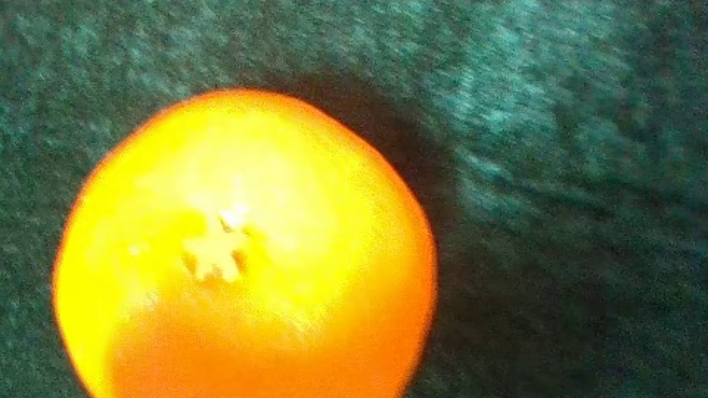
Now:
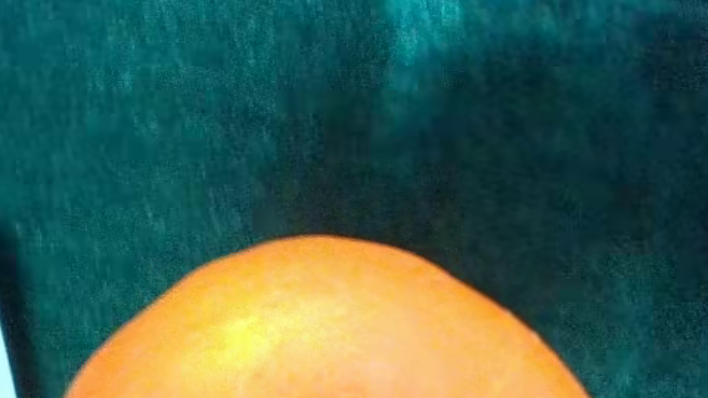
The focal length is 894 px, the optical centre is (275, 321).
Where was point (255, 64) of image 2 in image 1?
hidden
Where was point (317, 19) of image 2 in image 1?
hidden
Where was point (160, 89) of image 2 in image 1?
hidden
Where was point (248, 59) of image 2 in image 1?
hidden
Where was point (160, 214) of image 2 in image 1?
out of view
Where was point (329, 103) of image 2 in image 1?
hidden
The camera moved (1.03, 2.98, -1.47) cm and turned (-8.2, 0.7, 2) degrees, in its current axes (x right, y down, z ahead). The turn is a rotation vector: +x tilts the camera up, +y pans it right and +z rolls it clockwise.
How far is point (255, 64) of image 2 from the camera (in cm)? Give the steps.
In image 1: hidden, so can't triangulate
Depth by eye: about 21.8 cm
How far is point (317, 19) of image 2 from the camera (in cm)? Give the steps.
In image 1: hidden, so can't triangulate
Depth by eye: about 21.5 cm
